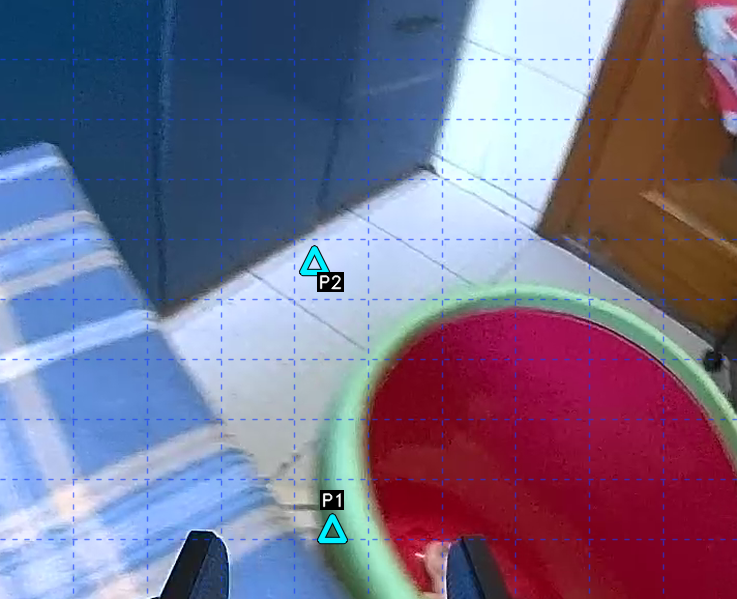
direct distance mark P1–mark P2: 979 mm.
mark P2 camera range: 1180 mm.
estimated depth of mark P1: 217 mm.
